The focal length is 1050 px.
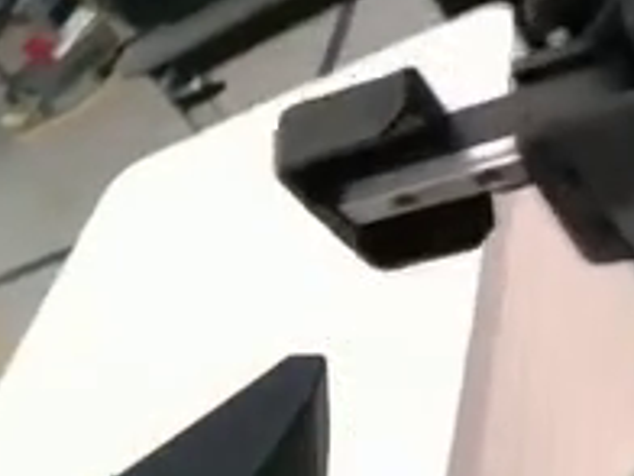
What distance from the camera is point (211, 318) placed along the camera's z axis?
708mm

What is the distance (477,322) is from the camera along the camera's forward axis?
389 mm

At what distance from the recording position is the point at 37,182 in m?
4.31

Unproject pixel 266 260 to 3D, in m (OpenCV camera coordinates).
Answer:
(-0.031, 0.014, 0.705)

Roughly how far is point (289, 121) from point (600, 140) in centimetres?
6.7

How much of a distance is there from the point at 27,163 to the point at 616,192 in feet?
15.06

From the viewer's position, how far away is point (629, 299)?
581 mm

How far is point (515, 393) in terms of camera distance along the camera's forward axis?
405 millimetres

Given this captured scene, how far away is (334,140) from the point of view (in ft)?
0.71

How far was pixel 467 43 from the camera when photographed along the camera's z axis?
1.837ft

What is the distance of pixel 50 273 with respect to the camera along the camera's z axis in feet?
11.92

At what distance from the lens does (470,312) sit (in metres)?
0.39

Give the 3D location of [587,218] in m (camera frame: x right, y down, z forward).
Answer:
(0.055, -0.004, 0.208)

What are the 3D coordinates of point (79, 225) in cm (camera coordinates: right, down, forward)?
(-81.8, -4.9, 375.5)
